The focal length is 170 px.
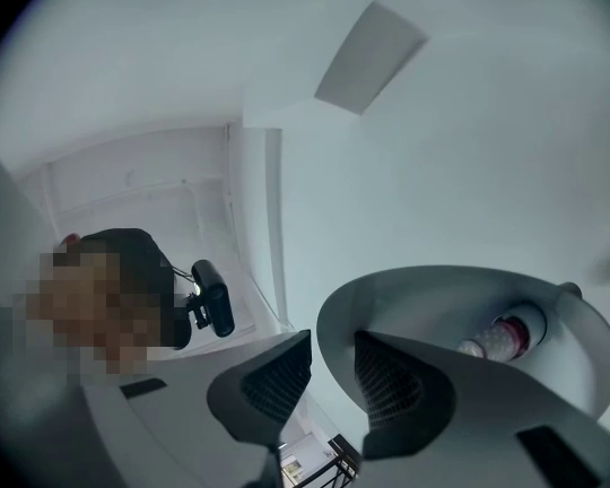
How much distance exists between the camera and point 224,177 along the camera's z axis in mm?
1496

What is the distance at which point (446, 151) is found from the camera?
0.207m

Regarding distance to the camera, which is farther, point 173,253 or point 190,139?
point 173,253

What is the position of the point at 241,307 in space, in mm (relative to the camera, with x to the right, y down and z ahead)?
(-994, 968, 2509)

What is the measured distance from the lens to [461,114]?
0.541 feet

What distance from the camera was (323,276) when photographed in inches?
24.95

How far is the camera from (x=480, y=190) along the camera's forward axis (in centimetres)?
17.7

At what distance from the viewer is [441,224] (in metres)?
0.248

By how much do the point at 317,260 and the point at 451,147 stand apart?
532 millimetres

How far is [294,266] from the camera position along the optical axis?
845 mm

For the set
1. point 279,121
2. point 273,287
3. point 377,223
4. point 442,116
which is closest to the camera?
point 442,116

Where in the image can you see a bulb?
(499, 338)

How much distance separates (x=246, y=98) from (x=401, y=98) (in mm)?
587

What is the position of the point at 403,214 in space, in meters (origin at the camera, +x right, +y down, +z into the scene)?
(0.200, -0.062, 0.310)

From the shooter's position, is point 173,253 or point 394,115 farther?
point 173,253

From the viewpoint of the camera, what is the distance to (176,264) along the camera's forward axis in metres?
1.596

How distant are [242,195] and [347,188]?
991mm

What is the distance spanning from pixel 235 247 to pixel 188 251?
1.627ft
